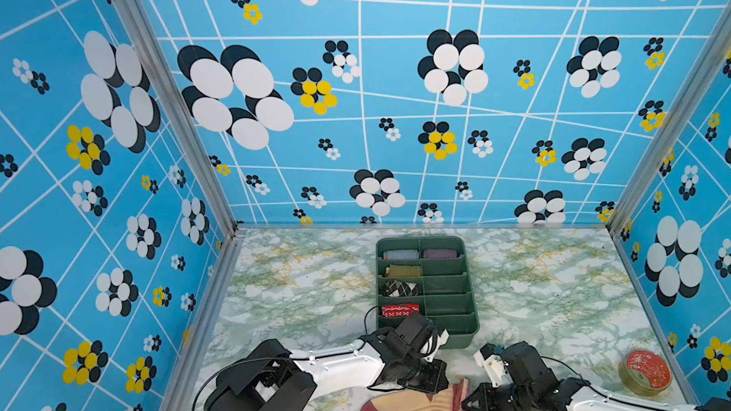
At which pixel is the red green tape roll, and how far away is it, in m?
(648, 369), 0.895 m
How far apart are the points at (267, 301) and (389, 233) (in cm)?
40.7
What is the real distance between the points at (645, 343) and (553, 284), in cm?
25.2
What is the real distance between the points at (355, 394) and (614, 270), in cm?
78.3
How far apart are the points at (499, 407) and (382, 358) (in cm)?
27.9
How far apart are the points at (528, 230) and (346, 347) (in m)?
0.805
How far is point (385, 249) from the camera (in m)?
1.075
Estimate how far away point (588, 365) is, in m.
0.940
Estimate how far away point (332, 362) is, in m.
0.566
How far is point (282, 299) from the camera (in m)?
1.063
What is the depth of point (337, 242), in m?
1.189
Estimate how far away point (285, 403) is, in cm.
46.6
